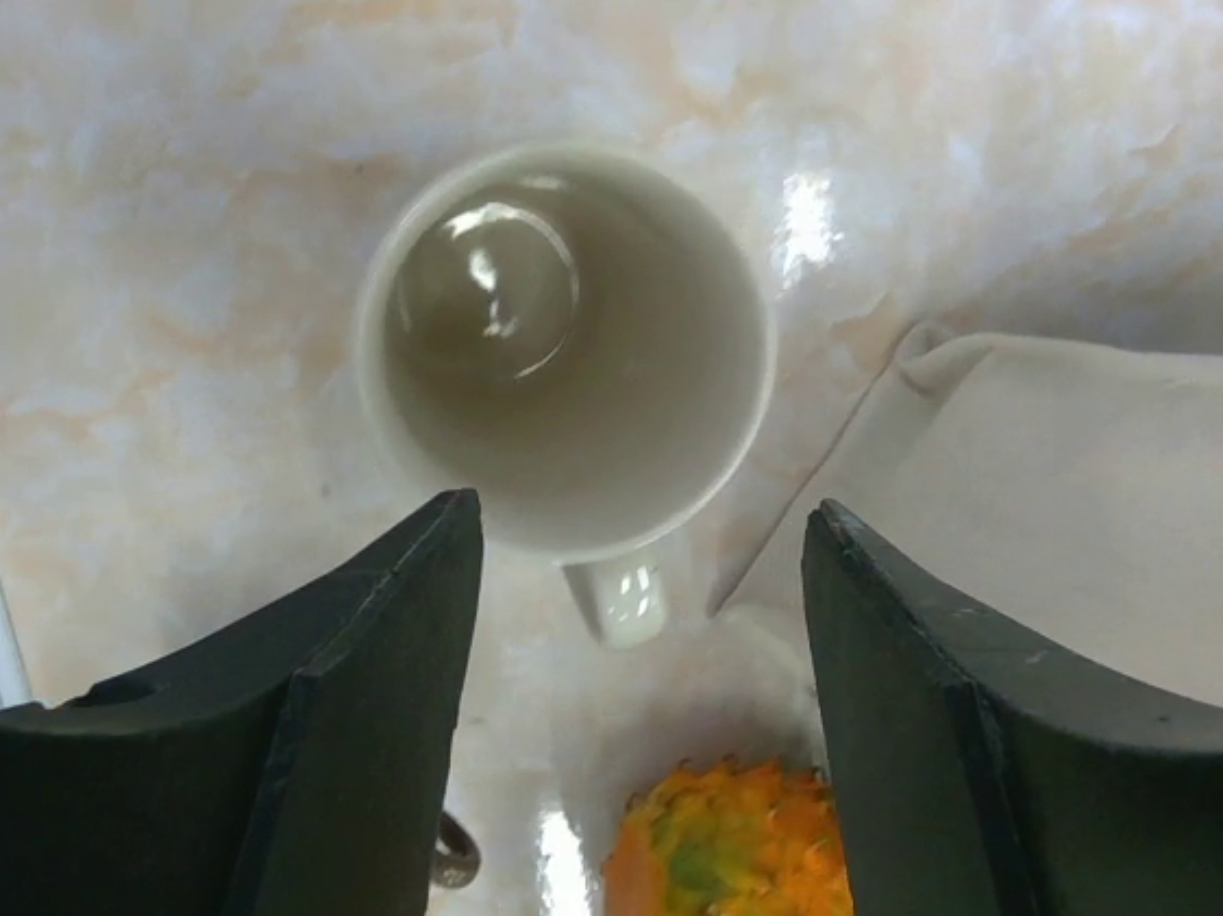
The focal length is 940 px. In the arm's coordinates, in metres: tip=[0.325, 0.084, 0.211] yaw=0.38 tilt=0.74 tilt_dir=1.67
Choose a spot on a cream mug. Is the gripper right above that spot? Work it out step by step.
Cream mug: pixel (562, 314)
Where the gripper would land: (501, 369)
Error right in the image ≈ 0.022 m
Error up in the image ≈ 0.019 m
Image right, in the arm's axes = (cos(yaw), sin(yaw)) = (cos(0.38), sin(0.38)) = (0.929, 0.371)
Image up, in the arm's axes = (-sin(yaw), cos(yaw)) = (-0.371, 0.929)
Move = error right × image right + error up × image up = 0.022 × (0.929, 0.371) + 0.019 × (-0.371, 0.929) = (0.013, 0.026) m
Goal = tip + move = (0.325, 0.084) + (0.013, 0.026) = (0.338, 0.110) m
Length of the move = √(0.013² + 0.026²) = 0.029 m
Lined up (within 0.02 m)? 0.029 ≥ 0.02, so no
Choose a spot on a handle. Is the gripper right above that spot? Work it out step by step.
Handle: pixel (614, 586)
Where the gripper would land: (501, 369)
Error right in the image ≈ 0.015 m
Error up in the image ≈ -0.039 m
Image right, in the arm's axes = (cos(yaw), sin(yaw)) = (cos(0.38), sin(0.38)) = (0.929, 0.371)
Image up, in the arm's axes = (-sin(yaw), cos(yaw)) = (-0.371, 0.929)
Move = error right × image right + error up × image up = 0.015 × (0.929, 0.371) + (-0.039) × (-0.371, 0.929) = (0.028, -0.031) m
Goal = tip + move = (0.325, 0.084) + (0.028, -0.031) = (0.353, 0.053) m
Length of the move = √(0.028² + (-0.031)²) = 0.042 m
Lined up (within 0.02 m)? 0.042 ≥ 0.02, so no
